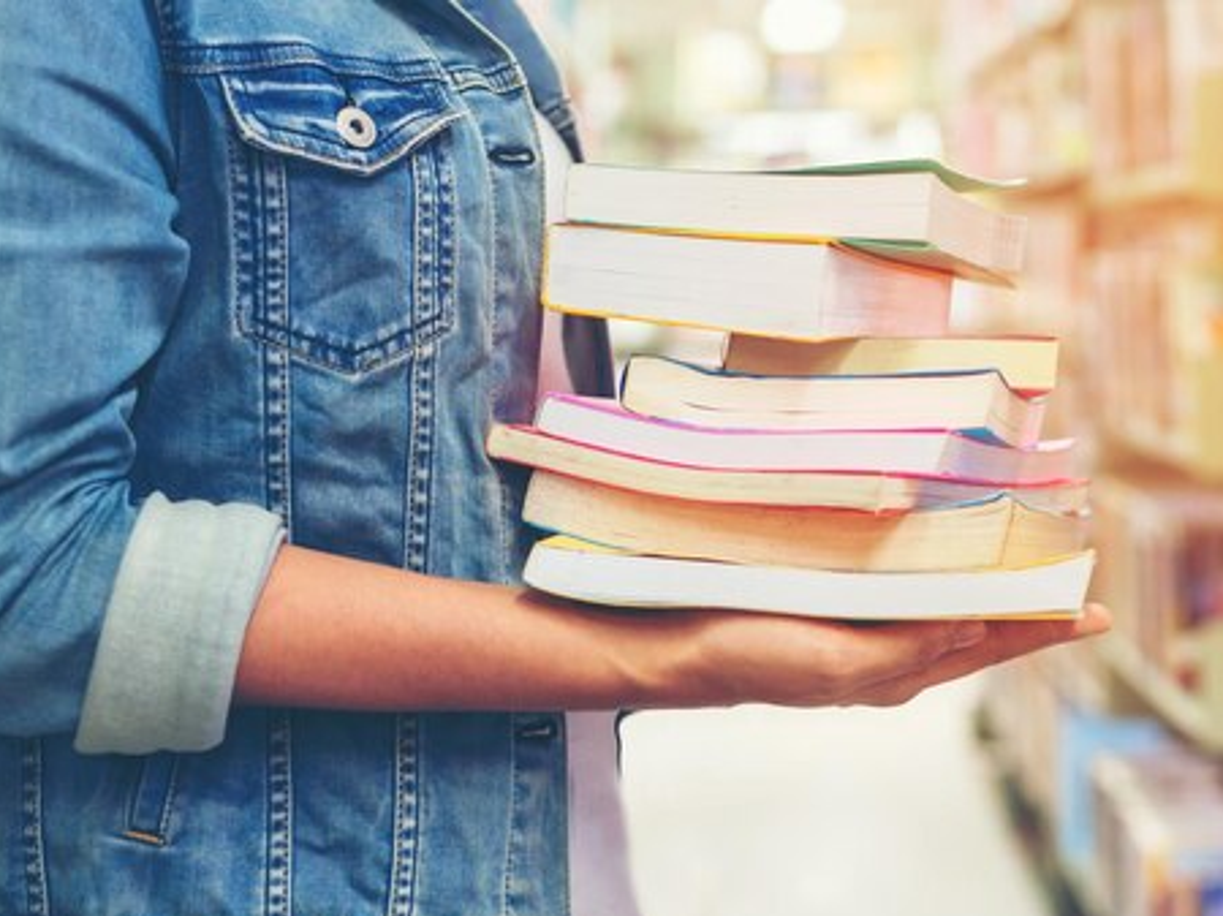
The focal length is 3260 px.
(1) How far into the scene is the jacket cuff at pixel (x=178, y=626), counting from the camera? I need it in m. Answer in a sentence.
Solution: That's 1.159m.
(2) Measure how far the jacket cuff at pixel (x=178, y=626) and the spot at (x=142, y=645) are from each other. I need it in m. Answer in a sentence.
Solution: It's about 0.014m.
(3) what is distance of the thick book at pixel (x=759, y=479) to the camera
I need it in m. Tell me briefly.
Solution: 1.245m.
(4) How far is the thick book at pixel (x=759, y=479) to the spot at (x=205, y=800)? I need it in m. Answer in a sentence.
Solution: I get 0.241m.
